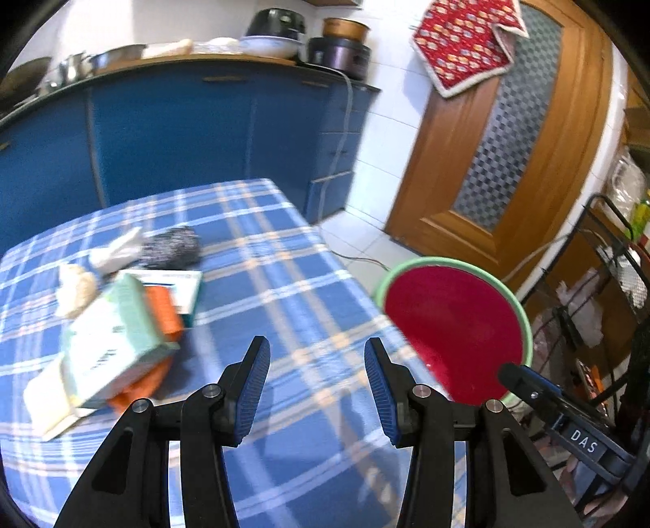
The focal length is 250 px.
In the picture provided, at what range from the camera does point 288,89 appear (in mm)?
658

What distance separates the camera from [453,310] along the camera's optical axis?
40.1cm

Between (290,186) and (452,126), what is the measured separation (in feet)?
2.617

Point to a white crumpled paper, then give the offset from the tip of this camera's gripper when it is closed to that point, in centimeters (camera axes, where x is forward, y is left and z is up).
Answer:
(115,252), offset (6.6, 21.1, 6.2)

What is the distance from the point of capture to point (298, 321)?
21.5cm

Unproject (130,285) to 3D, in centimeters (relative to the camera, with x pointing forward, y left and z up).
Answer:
(12.2, 11.6, -0.5)

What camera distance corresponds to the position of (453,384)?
0.422 metres

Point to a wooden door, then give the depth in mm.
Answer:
(508,134), 741 mm

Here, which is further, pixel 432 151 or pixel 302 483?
pixel 432 151

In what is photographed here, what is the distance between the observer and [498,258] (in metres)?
1.055

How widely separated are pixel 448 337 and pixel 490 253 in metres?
0.922

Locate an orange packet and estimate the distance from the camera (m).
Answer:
[162, 313], 0.144 m

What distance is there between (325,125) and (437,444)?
3.654ft

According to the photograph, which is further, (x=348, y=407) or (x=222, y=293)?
(x=222, y=293)

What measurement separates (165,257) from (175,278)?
0.028 m

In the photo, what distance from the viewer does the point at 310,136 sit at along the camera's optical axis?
90.2 cm

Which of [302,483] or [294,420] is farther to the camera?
[294,420]

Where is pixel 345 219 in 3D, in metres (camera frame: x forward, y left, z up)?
(1.459, -0.154, 0.344)

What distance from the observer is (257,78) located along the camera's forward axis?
547mm

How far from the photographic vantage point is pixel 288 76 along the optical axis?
617 mm

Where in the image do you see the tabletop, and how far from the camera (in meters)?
(284,292), 0.235 meters

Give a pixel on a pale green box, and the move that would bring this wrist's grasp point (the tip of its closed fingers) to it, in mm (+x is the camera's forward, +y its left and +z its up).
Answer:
[113,345], offset (-26, 118, -4)

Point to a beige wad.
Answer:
(75, 290)
